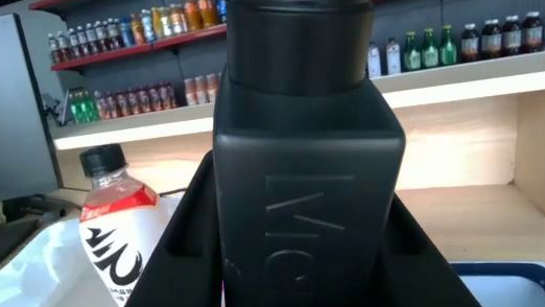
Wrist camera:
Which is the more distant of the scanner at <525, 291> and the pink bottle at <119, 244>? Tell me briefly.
Looks like the scanner.
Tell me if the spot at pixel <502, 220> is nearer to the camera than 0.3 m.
No.
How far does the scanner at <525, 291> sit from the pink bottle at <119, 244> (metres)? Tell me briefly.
Around 0.27 m, point to point.
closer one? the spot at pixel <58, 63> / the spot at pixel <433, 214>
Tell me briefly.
Looks like the spot at pixel <433, 214>.
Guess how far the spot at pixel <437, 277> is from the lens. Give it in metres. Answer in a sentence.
That's 0.08 m.
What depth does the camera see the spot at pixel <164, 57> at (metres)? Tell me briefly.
2.12 m.
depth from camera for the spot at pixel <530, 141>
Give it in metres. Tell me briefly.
Approximately 0.45 m.
